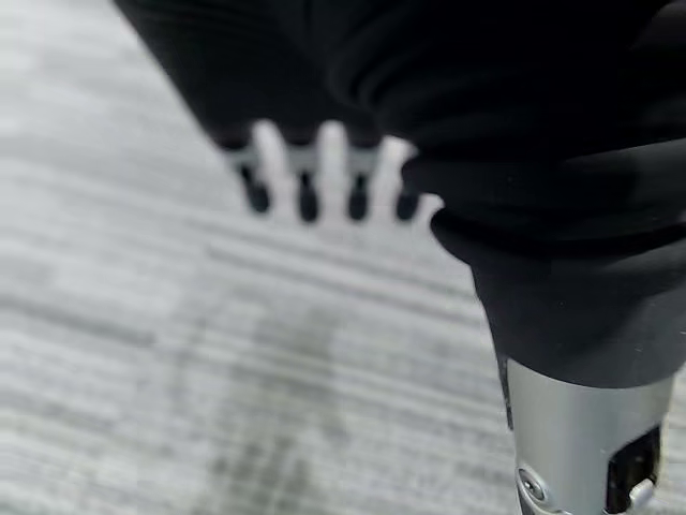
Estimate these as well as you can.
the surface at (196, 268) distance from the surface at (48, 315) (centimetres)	14.6
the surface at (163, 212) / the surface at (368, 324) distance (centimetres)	27.9
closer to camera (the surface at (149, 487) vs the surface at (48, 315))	surface at (149, 487)
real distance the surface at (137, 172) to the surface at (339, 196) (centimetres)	26.0
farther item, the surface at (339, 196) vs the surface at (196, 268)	surface at (339, 196)
